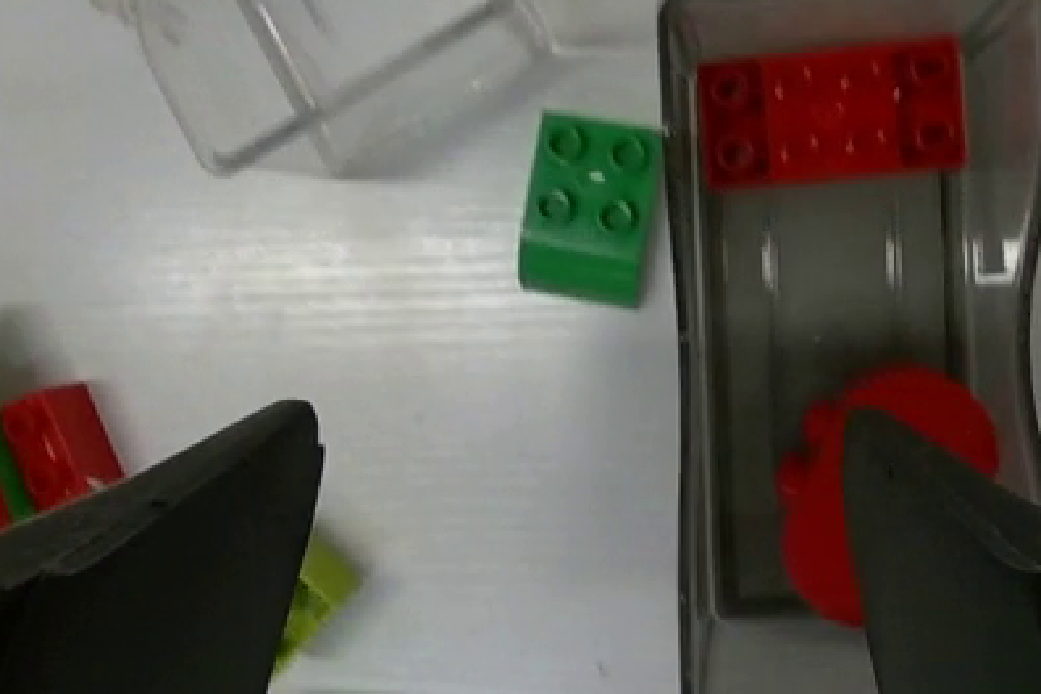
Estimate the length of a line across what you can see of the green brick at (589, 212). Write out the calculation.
Physical span ~ 4.5 cm
Endpoints: (576, 294), (604, 121)
Span in pixels = sqrt((604 - 576)**2 + (294 - 121)**2) = 175 px
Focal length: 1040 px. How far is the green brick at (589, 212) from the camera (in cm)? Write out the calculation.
Depth = focal length * physical span / span in pixels = 1040 * 4.5 / 175 = 26.7 cm
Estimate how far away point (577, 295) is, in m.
0.278
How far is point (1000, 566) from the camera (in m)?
0.088
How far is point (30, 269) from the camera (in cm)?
30.3
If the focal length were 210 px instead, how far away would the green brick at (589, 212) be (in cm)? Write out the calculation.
Depth = focal length * physical span / span in pixels = 210 * 4.5 / 175 = 5.4 cm
